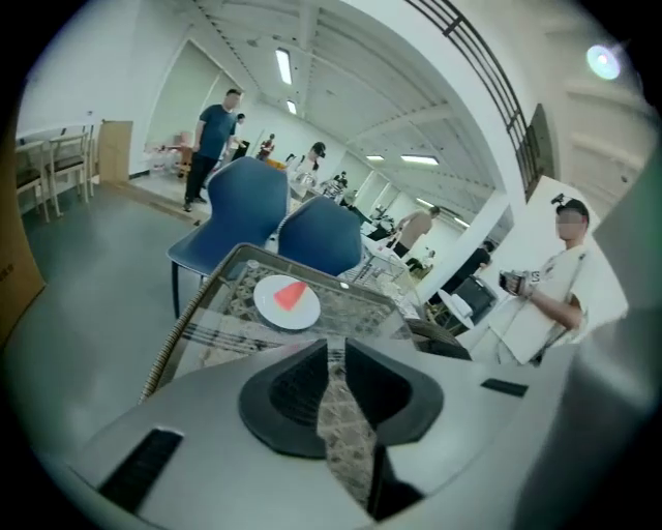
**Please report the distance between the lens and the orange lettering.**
I can't tell, because I don't see any orange lettering.

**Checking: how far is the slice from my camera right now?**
1.1 ft

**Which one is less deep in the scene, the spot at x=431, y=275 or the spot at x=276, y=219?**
the spot at x=276, y=219

